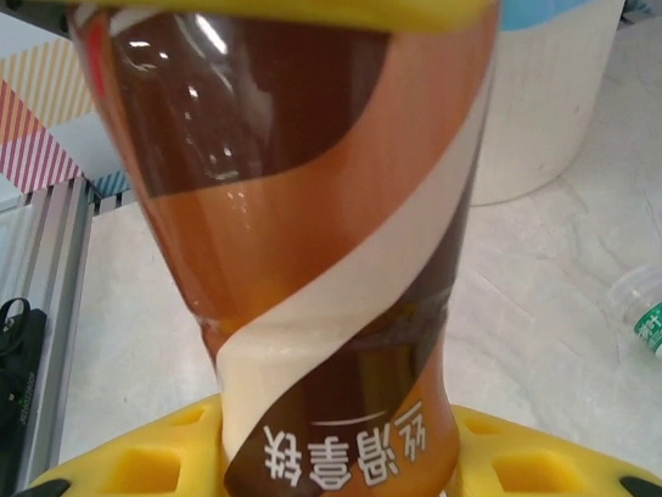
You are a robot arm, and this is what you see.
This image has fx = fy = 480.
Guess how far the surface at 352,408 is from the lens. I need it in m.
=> About 0.062 m
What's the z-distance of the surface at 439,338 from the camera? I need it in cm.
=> About 6.8 cm
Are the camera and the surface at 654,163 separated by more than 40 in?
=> No
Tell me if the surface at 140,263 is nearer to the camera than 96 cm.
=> Yes
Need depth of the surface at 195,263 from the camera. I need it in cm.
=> About 6.1 cm
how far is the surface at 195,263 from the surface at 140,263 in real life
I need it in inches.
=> About 18.4 in
